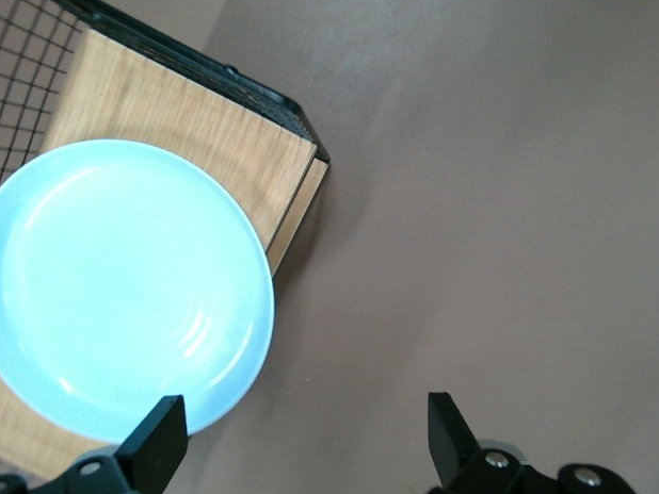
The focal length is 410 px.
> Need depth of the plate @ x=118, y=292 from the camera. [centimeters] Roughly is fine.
About 25 cm from the camera.
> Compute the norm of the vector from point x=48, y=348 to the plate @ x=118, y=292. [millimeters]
Straight line: 53 mm.
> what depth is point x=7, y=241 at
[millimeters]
Around 236 mm.
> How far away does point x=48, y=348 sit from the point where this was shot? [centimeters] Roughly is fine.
Maybe 25 cm.
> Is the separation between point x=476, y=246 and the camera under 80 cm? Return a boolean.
True
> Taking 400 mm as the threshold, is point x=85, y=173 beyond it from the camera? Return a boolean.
False
